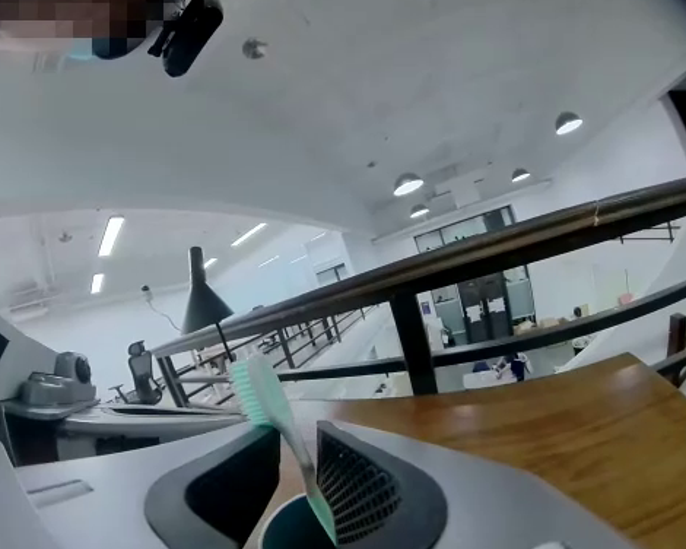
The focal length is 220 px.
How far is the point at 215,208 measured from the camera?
199.5cm

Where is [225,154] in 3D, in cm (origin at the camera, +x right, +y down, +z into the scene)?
(-120.6, -135.8, 207.8)

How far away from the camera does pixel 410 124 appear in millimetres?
3596

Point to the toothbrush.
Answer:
(291,435)

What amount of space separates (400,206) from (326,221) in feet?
10.02

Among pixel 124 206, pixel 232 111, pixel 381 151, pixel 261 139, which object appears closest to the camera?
pixel 124 206

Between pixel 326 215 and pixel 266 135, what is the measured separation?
5.539 feet

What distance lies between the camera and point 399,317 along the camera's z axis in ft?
1.59

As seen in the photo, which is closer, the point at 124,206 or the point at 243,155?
the point at 124,206

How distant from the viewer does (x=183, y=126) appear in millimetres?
1630

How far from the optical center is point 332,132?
3280 millimetres

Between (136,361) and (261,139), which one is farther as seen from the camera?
(261,139)

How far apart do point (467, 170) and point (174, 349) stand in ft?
22.71

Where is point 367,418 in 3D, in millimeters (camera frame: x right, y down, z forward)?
(58, 285, 391)

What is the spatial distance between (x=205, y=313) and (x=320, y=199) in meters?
3.69

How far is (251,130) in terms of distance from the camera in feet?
8.00

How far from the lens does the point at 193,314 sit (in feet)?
1.39

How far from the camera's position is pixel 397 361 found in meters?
0.50
